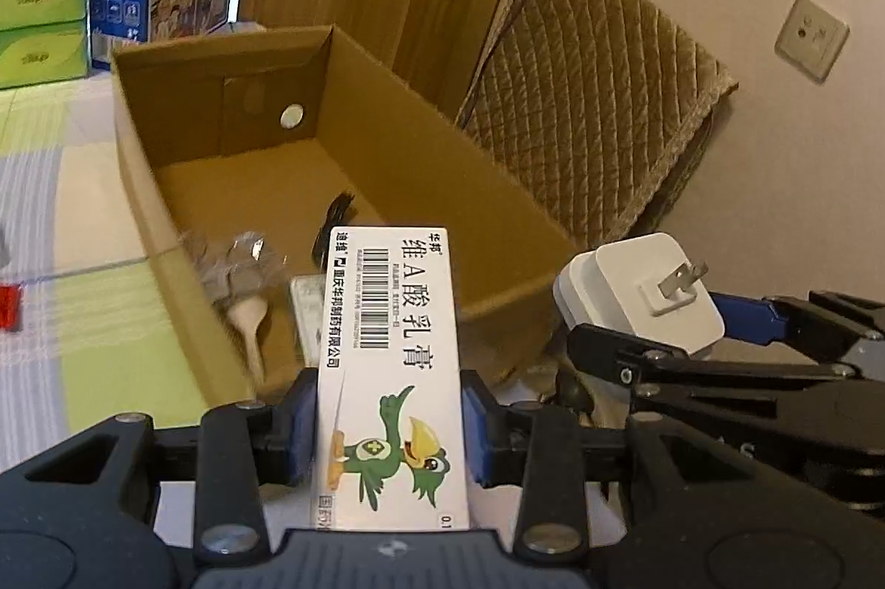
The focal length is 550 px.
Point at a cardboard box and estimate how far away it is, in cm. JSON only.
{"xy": [403, 134], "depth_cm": 44.0}
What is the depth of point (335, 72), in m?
0.504
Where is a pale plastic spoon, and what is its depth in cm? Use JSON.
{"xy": [248, 325], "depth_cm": 35.8}
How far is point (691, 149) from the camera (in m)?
0.673
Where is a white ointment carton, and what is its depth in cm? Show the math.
Location: (392, 377)
Edge pixels: (318, 379), (460, 379)
Size in pixels = 460 - 318 = 142 px
True size: about 3.7 cm
Distance = focal length * true size / size in pixels = 550 * 3.7 / 142 = 14.3 cm
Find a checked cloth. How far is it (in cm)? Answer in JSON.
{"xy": [35, 340], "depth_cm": 32.7}
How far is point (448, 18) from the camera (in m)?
0.950
